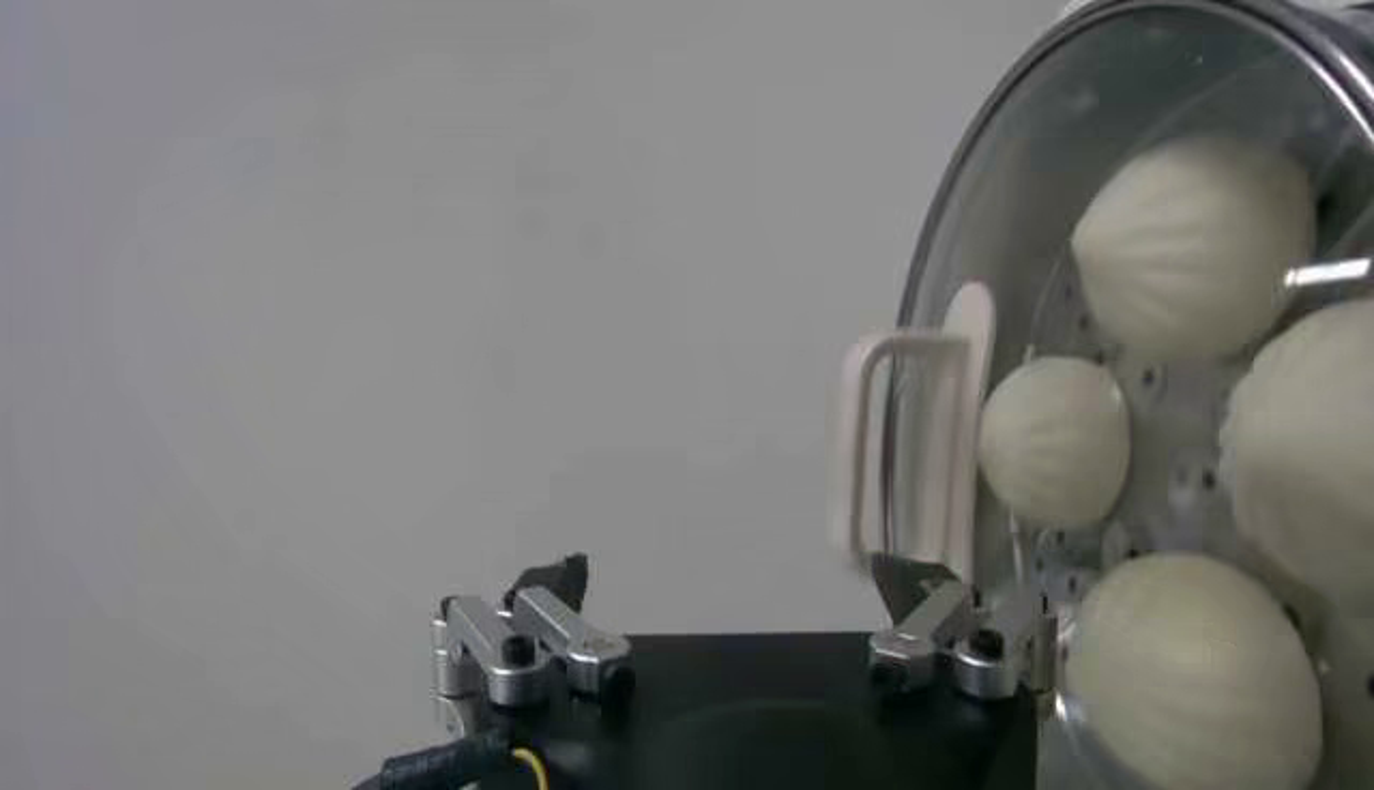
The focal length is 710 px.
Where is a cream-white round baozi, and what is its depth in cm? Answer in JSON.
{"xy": [1057, 417], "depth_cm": 30.0}
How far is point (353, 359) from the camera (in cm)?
54.9
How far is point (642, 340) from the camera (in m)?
0.562
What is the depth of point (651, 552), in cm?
56.2
